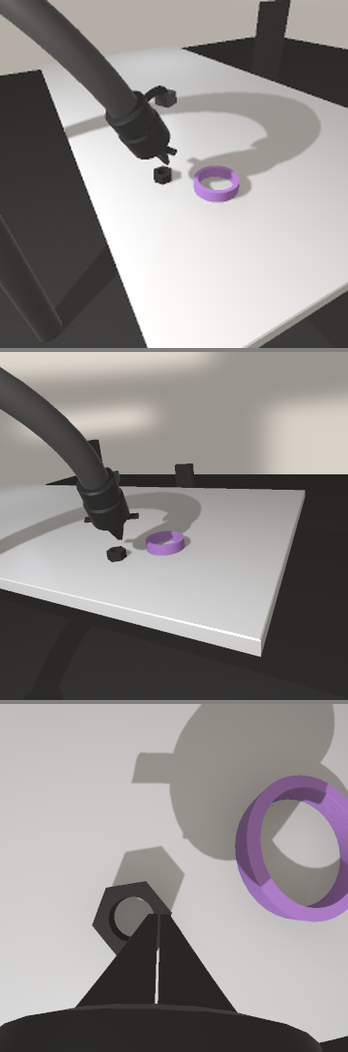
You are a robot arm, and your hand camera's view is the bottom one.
* **finger alignment to the roll of tape seen at [343, 833] (centimeters):** 13.0 to the right; 2.7 up
* **fingertip approach offset of the roll of tape seen at [343, 833] (centimeters):** 6.1
